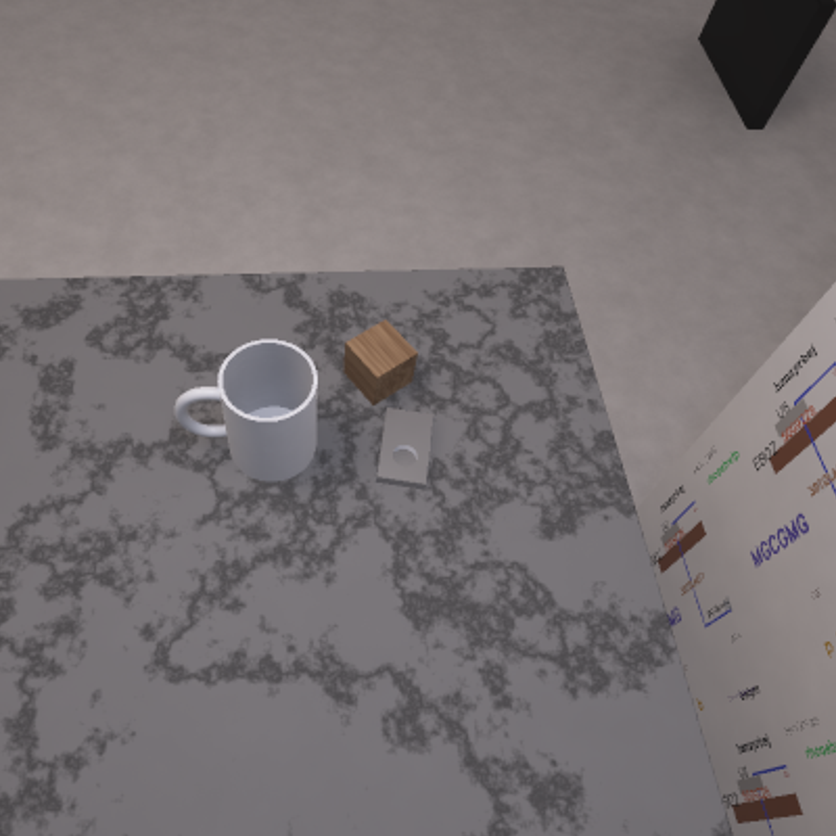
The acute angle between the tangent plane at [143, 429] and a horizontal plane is 0 degrees.
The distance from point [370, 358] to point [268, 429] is 0.128 m.
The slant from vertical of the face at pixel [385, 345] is 90 degrees.
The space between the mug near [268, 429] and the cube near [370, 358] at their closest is 0.055 m.
